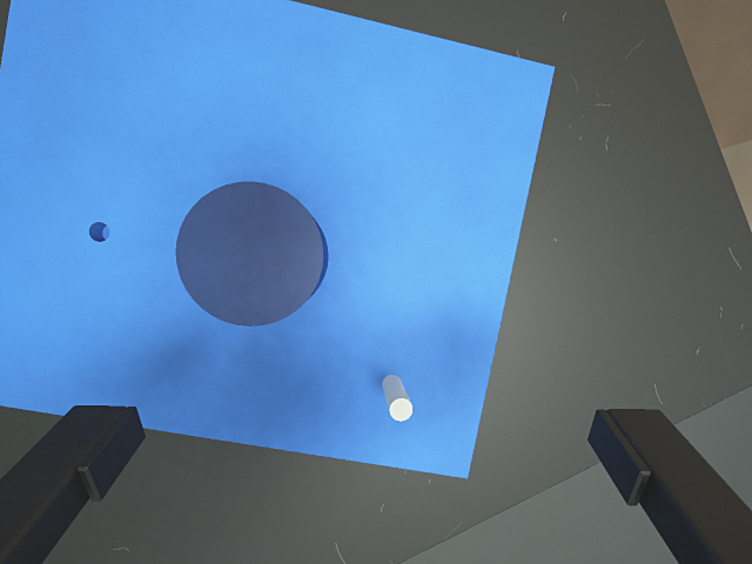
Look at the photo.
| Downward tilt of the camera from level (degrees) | 85 |
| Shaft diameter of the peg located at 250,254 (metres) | 0.045 |
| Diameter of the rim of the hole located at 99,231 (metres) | 0.008 |
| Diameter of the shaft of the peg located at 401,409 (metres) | 0.008 |
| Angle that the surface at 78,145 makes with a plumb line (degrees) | 90 |
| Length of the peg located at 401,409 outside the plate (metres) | 0.028 |
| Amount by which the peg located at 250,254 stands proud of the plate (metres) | 0.035 |
